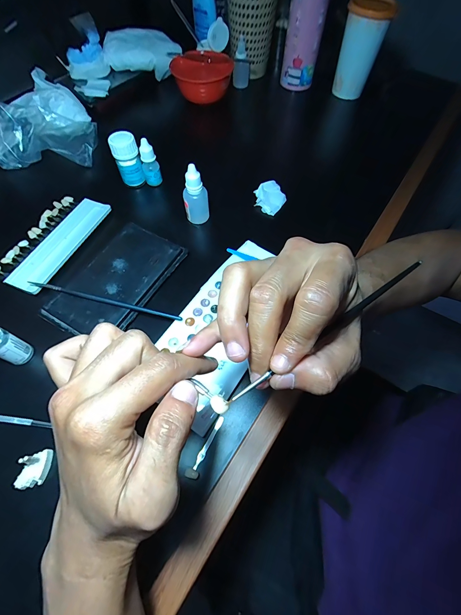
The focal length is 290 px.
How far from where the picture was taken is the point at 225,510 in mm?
239

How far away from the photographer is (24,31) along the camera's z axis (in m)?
0.48

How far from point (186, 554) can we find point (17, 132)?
0.55 metres

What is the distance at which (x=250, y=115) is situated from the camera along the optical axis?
0.59m

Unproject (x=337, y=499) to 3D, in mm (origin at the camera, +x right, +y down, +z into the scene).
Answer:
(150, 268, 403)

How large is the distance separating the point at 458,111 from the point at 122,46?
77.4 centimetres

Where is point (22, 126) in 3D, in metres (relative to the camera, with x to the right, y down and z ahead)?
(-0.296, -0.258, 0.411)

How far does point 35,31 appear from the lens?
1.574ft

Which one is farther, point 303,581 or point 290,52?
point 290,52

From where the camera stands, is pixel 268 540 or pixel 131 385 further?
pixel 268 540

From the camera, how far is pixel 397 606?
25.0 centimetres

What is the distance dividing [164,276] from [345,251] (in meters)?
0.22

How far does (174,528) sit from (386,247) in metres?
0.32

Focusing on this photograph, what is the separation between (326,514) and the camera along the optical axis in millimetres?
426

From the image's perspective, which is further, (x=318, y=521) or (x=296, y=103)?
(x=296, y=103)

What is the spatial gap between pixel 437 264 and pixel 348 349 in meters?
0.20

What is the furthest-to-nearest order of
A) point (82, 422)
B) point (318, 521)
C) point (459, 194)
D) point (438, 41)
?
point (459, 194)
point (438, 41)
point (318, 521)
point (82, 422)

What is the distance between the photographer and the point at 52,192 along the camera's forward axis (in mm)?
465

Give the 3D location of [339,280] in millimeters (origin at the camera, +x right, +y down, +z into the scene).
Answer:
(60, -15, 156)

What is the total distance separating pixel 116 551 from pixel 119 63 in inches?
26.68

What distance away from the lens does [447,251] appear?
30.7 cm

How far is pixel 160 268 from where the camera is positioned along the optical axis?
0.34 meters

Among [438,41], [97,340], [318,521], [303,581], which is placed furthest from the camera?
[438,41]
